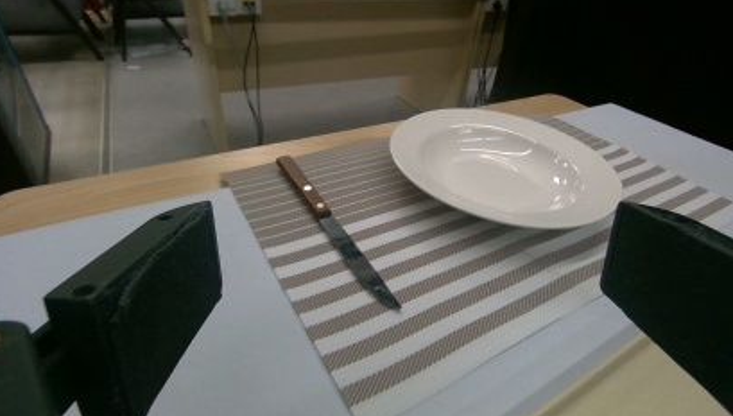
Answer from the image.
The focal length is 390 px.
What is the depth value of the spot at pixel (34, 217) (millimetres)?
336

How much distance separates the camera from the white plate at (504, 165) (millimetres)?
413

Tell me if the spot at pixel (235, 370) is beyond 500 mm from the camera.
no

